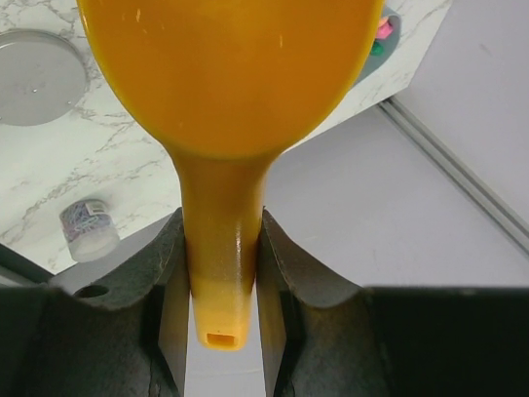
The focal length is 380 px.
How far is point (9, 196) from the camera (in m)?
0.39
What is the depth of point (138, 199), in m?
0.53
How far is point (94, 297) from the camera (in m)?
0.07
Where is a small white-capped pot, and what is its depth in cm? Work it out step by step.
Position in the image: (90, 229)
Edge pixels: (77, 201), (100, 258)
Span in pixels = √((100 − 77)² + (258 − 201)²) = 61 px
Real span ≈ 7.7 cm
Depth = focal length × real span / span in pixels = 380 × 7.7 / 61 = 48.0 cm
